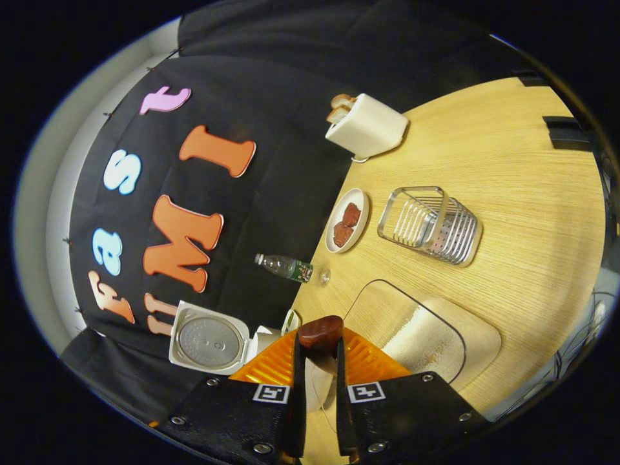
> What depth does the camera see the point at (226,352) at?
21.9 inches
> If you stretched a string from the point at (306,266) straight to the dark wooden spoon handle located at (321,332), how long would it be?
18.8 inches
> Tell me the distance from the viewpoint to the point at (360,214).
21.3 inches
